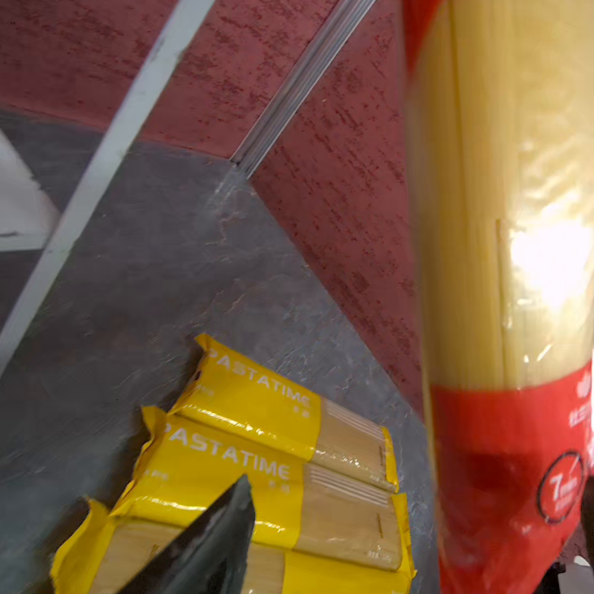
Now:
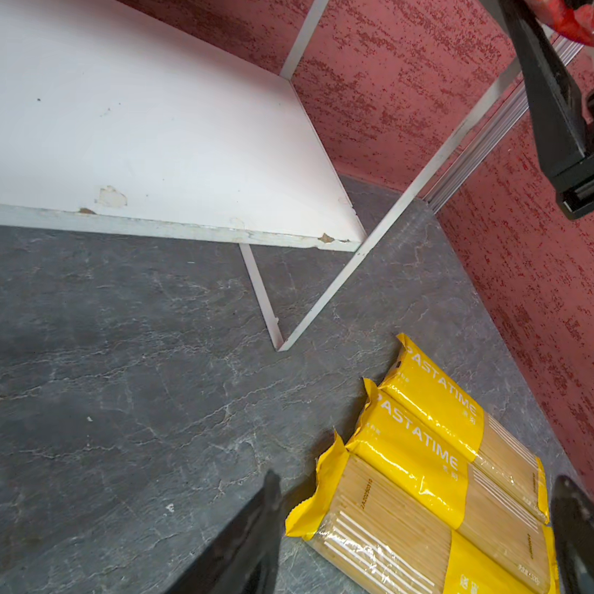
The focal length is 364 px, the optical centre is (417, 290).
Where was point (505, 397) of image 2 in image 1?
[347, 373]
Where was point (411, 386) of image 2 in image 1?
[218, 398]
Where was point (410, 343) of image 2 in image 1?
[215, 344]
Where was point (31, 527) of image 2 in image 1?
out of view
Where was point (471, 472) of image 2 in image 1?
[308, 474]
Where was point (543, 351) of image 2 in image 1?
[384, 315]
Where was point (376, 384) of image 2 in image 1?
[164, 410]
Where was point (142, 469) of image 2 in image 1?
out of view
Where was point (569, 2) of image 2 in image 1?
moved
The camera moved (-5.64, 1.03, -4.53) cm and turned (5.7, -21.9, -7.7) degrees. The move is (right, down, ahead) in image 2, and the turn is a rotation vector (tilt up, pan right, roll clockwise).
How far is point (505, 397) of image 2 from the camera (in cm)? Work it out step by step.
Match in image 1: (347, 373)
Lens distortion: small, but non-square pixels can throw off triangulation
Depth ≈ 59.9 cm
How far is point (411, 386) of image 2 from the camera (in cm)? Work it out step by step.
Match in image 1: (218, 398)
Lens distortion: small, but non-square pixels can throw off triangulation
Depth ≈ 43.8 cm
